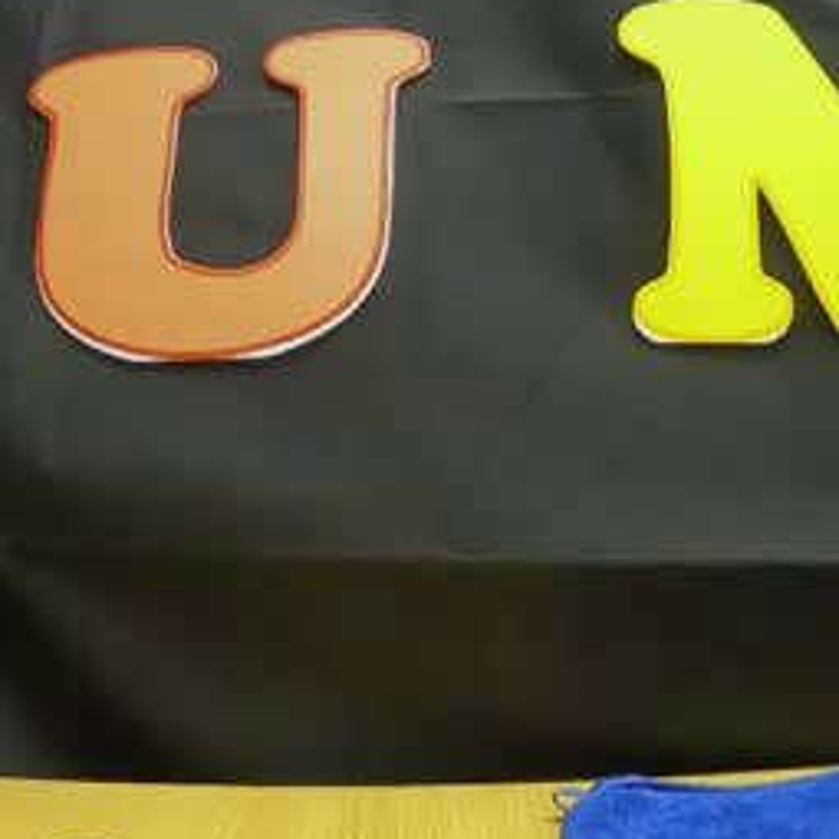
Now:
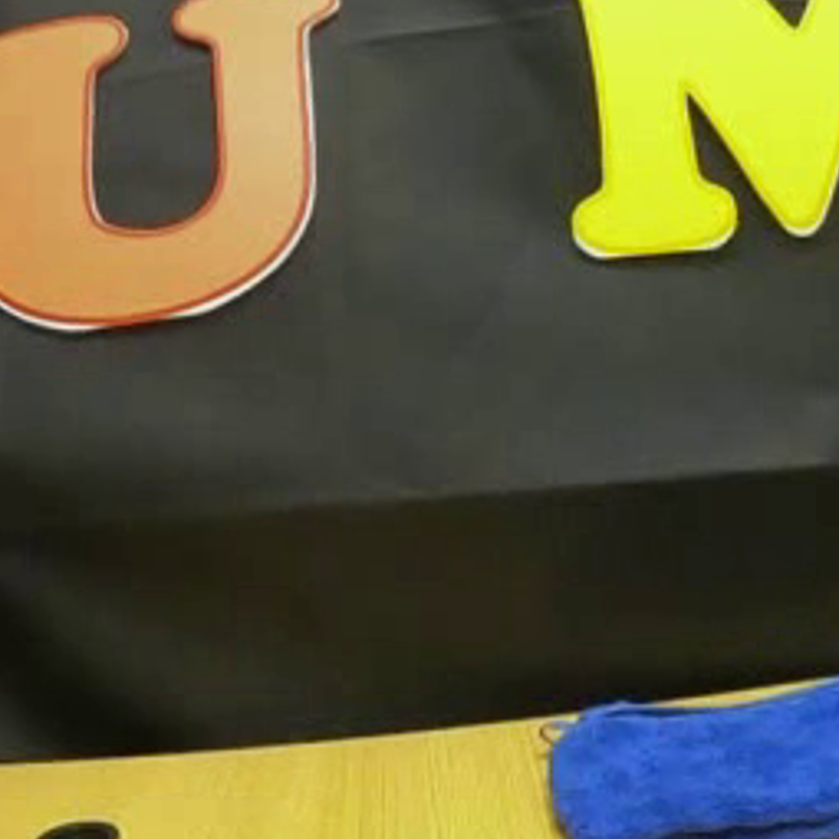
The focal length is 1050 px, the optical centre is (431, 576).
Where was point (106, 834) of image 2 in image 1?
out of view
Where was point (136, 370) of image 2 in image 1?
[192, 405]
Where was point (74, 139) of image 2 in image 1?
[153, 169]
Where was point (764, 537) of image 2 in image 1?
[786, 623]
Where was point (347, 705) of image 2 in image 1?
[362, 752]
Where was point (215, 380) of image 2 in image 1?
[269, 423]
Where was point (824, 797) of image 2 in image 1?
out of view
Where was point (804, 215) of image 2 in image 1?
out of view
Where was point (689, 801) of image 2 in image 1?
out of view
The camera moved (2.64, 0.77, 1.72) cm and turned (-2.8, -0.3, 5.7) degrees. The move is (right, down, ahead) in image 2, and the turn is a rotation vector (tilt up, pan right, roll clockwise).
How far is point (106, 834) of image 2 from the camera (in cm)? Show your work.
Same point in image 1: out of view, so can't triangulate
Depth ≈ 58.7 cm
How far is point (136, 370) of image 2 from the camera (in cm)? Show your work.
Same point in image 1: (192, 405)
Lens distortion: too large to triangulate
Depth ≈ 68.7 cm
